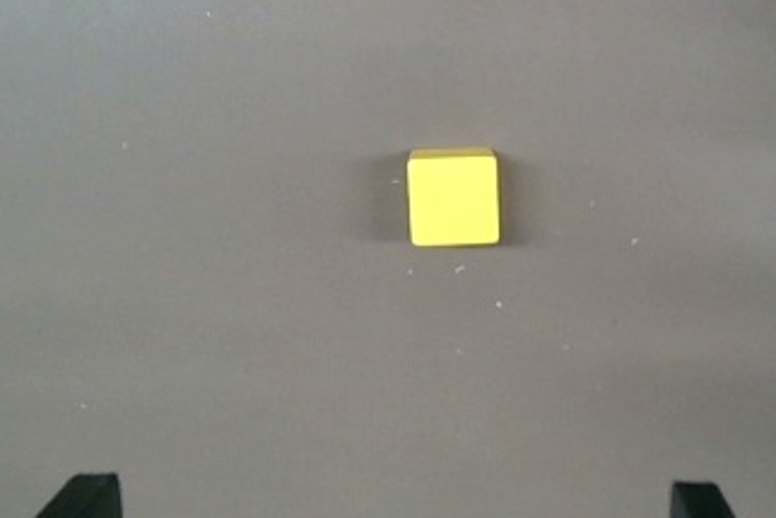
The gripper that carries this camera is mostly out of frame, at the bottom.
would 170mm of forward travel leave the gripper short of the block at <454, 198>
yes
